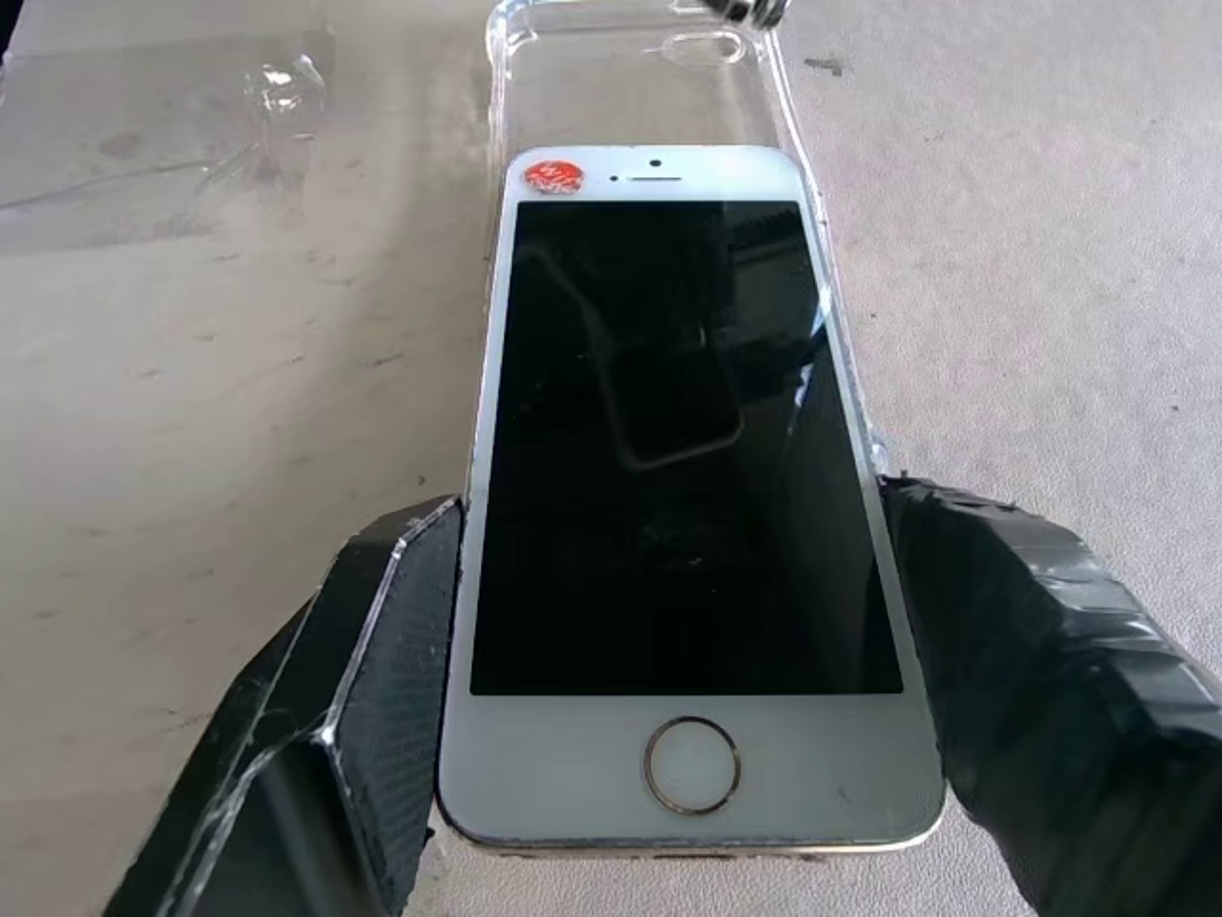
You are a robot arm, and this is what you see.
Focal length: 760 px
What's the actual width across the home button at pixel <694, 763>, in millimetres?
10 millimetres

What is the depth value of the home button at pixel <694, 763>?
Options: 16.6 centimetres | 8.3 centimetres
8.3 centimetres

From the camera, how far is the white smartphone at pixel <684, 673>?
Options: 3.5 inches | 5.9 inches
3.5 inches

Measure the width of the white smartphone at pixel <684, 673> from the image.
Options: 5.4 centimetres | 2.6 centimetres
5.4 centimetres

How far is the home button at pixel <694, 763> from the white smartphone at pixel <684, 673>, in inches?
0.4 inches

